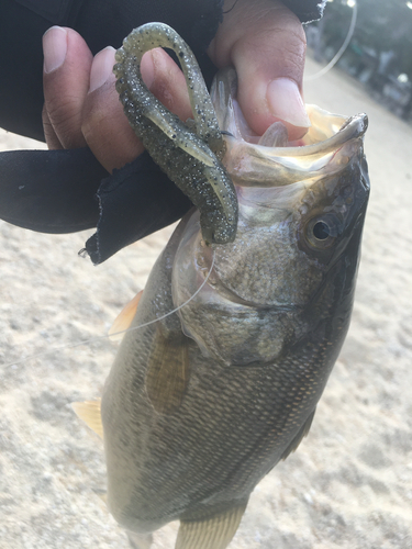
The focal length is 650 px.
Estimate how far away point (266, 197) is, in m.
0.247
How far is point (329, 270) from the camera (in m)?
0.261
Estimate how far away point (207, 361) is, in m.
0.275
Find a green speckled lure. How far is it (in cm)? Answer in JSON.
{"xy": [176, 135], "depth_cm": 21.3}
